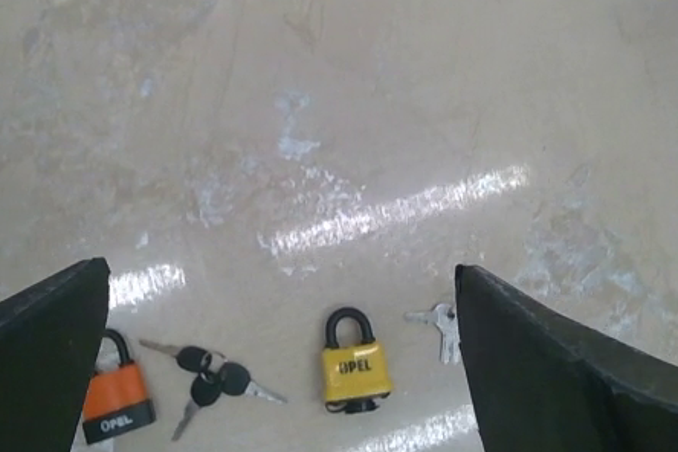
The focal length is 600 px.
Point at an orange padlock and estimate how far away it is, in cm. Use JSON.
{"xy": [116, 408], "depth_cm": 39.6}
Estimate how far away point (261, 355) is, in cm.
43.6
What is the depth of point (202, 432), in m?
0.421
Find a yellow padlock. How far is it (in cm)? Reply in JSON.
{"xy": [355, 370], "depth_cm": 41.3}
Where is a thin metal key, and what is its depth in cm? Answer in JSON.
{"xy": [443, 316], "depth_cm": 45.2}
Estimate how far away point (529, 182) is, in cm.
48.3
